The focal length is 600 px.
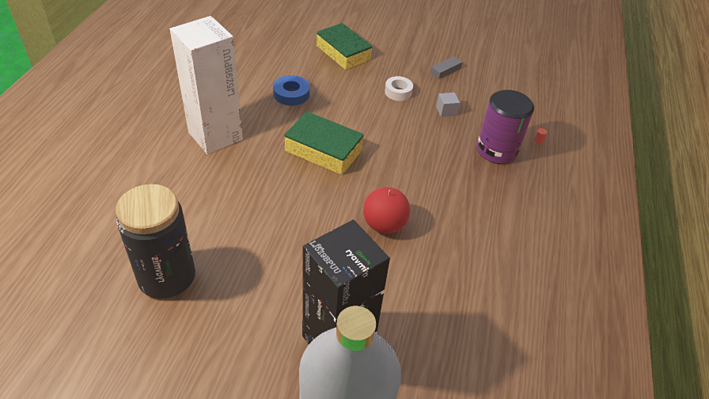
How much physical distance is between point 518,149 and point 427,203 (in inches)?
7.84

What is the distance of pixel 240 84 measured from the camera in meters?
1.159

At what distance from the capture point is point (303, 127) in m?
1.025

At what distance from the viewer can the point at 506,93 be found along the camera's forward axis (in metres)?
1.009

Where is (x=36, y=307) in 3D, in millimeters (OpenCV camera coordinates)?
(-424, 144, 802)

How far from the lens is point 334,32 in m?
1.241

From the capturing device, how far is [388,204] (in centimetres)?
88.3

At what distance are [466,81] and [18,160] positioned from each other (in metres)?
0.825

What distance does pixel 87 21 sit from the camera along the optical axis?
1.270 metres

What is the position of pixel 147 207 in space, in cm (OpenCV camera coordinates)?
(-25.2, 0.9, 73.4)

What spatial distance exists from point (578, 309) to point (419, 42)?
0.687 metres

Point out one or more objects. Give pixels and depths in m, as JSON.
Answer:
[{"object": "jar", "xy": [156, 240], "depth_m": 0.730}, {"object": "block", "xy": [445, 67], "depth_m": 1.213}, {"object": "sponge", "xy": [324, 142], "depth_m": 1.003}]

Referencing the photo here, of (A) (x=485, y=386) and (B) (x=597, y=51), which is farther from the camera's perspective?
(B) (x=597, y=51)

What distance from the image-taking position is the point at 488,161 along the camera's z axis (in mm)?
1054

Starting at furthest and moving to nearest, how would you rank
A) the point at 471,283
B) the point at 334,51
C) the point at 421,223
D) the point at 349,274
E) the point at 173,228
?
the point at 334,51 > the point at 421,223 > the point at 471,283 > the point at 173,228 > the point at 349,274

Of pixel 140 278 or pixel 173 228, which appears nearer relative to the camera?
pixel 173 228

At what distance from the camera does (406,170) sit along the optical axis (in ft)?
3.365

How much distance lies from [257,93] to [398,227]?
0.427 meters
